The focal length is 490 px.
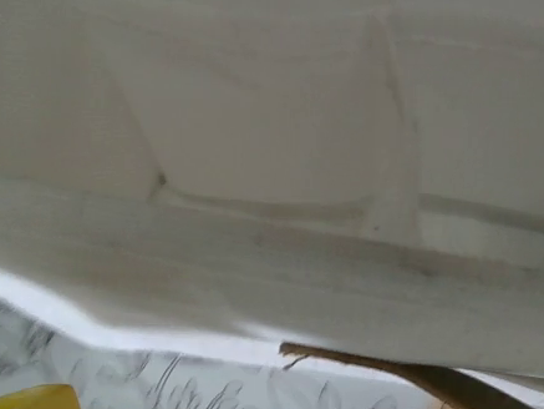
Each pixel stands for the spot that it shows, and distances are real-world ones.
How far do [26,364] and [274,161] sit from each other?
108 mm

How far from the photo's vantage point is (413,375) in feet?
0.288

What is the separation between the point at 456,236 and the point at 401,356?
0.286 feet

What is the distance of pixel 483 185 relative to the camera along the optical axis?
6.50 inches

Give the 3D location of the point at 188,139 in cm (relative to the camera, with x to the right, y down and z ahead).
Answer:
(-3.0, -2.4, 18.2)

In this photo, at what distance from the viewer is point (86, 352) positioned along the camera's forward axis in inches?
6.46

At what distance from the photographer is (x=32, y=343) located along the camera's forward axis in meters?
0.168

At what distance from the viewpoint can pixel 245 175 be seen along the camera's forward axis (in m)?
0.181

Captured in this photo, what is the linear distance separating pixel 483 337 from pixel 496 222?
0.105 m

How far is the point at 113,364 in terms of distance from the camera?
0.161m

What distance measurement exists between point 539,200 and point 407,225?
0.047 meters

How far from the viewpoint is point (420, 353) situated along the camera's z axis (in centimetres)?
8.3

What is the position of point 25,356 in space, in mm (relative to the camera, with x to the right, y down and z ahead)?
(-82, 51, 166)

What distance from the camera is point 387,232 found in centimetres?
16.3

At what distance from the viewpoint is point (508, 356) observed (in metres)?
0.075

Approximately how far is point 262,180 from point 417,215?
5.7cm

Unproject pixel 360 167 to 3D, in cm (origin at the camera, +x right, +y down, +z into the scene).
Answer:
(3.2, -1.3, 17.6)

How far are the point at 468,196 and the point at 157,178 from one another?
0.114 metres
